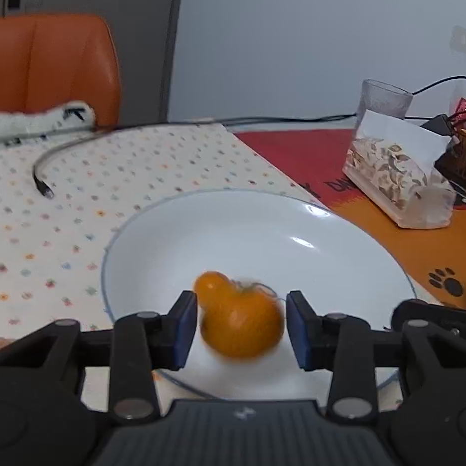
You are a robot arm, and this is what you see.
Input: the round orange at pixel (x=243, y=327) broader than 7 cm
Answer yes or no.
Output: No.
Input: How far from the camera would you say the round orange at pixel (x=243, y=327) is in cm? Reply in plain English.
Output: The distance from the camera to the round orange at pixel (x=243, y=327) is 13.6 cm.
Input: Range to the white plate at pixel (x=285, y=243) in cm? Reply in plain English.
Output: The camera sees the white plate at pixel (x=285, y=243) at a depth of 30.5 cm.
